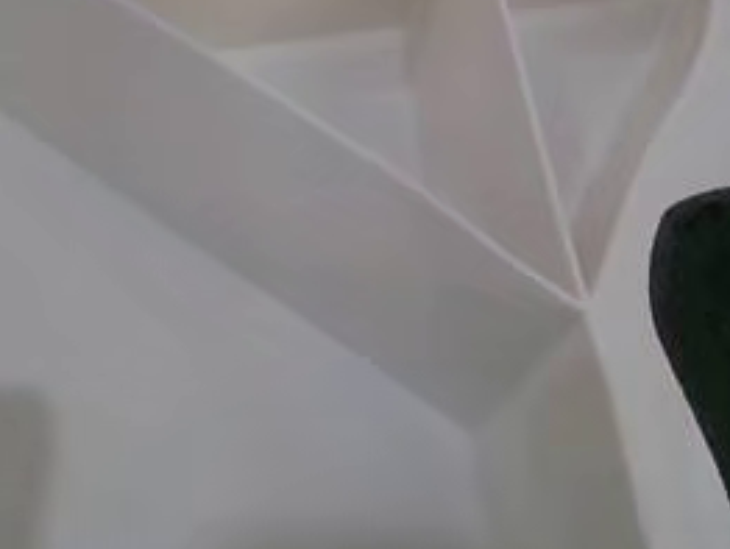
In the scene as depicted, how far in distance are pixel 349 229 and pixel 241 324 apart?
0.03 m

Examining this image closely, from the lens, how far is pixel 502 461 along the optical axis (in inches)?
7.12

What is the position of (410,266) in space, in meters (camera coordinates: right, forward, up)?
(0.007, 0.173, 0.001)

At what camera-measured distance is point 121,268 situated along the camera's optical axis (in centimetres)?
18.0

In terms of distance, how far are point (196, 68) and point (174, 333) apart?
42 millimetres

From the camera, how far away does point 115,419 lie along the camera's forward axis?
0.547 ft

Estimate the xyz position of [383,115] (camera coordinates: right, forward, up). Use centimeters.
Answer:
(0.3, 21.2, 2.9)

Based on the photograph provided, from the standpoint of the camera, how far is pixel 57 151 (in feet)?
0.61

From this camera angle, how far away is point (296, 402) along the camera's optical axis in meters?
0.18

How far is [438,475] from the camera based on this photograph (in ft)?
0.60

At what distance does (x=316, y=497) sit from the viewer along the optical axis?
173 mm

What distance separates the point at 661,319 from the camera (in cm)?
10.9

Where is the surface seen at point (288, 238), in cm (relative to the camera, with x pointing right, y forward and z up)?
(-1.2, 17.9, 0.6)

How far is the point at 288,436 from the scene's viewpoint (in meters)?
0.18
